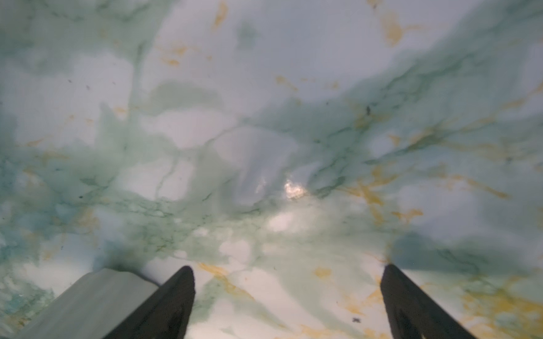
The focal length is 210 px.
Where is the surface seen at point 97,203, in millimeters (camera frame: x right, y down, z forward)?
(-111, 20, 139)

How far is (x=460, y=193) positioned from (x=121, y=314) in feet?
0.639

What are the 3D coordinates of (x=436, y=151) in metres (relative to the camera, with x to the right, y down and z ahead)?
(0.062, -0.006, 0.075)

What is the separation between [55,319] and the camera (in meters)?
0.132

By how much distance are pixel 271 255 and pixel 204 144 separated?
6.6cm

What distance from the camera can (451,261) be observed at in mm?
90

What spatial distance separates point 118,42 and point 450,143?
141 millimetres

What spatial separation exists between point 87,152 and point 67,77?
0.124 ft

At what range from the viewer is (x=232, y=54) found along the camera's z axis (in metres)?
0.081

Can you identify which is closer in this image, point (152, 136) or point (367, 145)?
point (367, 145)

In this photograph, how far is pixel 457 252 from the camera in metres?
0.087

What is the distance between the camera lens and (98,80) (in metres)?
0.102

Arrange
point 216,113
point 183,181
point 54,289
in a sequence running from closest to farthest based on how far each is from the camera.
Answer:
1. point 216,113
2. point 183,181
3. point 54,289

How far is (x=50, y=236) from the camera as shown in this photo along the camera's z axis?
0.549 ft

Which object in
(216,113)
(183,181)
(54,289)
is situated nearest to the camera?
(216,113)

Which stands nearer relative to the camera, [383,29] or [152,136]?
[383,29]

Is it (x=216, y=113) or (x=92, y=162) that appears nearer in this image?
(x=216, y=113)

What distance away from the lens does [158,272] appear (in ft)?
0.496

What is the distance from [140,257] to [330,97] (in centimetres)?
15.7

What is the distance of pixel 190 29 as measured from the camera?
8.2cm

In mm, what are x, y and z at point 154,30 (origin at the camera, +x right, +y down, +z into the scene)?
(-48, -54, 86)

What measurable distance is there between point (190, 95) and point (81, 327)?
14.3 cm

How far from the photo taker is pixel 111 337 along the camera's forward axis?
68 millimetres
